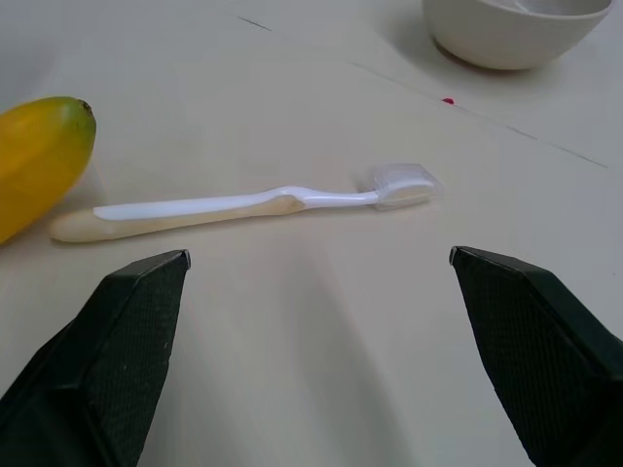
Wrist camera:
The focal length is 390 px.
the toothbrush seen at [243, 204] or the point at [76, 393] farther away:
toothbrush seen at [243, 204]
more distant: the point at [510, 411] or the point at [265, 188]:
point at [265, 188]
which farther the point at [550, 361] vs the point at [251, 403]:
point at [251, 403]
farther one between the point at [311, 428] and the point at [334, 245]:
point at [334, 245]
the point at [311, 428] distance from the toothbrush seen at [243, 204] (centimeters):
10
